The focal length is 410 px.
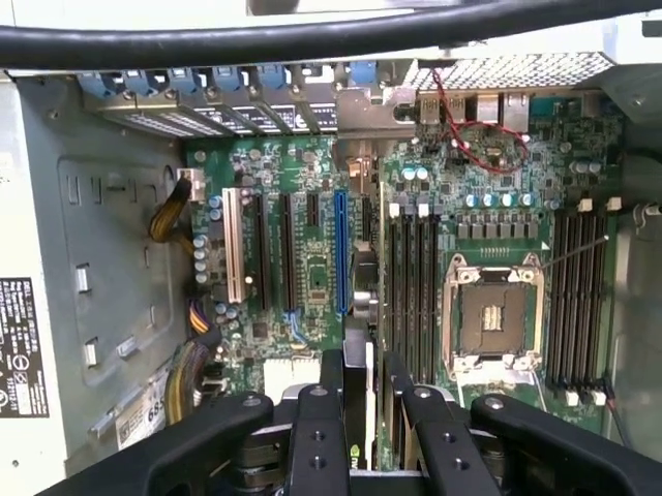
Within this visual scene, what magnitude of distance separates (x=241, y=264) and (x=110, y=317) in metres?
0.11

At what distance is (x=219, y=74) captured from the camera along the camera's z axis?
0.18 metres

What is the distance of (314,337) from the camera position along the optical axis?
12.65 inches

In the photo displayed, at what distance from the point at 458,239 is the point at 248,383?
0.20m

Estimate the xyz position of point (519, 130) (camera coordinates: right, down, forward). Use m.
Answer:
(0.124, -0.080, 0.265)

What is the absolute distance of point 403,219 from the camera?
11.85 inches

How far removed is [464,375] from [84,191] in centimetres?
28.1

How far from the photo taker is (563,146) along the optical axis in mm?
294

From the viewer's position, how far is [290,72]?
0.19 metres

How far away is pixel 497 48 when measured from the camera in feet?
0.48

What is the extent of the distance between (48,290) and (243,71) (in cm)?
12.9

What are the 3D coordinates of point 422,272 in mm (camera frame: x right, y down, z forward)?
(70, 15, 307)

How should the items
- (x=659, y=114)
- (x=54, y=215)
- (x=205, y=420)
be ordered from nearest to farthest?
1. (x=205, y=420)
2. (x=54, y=215)
3. (x=659, y=114)

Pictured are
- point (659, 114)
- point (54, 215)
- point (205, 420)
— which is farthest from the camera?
point (659, 114)

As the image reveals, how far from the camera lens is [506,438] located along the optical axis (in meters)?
0.10

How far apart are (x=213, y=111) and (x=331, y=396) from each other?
166 millimetres

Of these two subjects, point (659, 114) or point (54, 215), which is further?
point (659, 114)

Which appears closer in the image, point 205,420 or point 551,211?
point 205,420

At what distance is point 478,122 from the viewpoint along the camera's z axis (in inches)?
10.62

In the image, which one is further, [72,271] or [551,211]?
[551,211]

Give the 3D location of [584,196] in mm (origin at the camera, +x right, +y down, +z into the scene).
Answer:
(186, -41, 295)

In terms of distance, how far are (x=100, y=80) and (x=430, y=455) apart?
197 mm

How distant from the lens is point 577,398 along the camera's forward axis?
303 mm
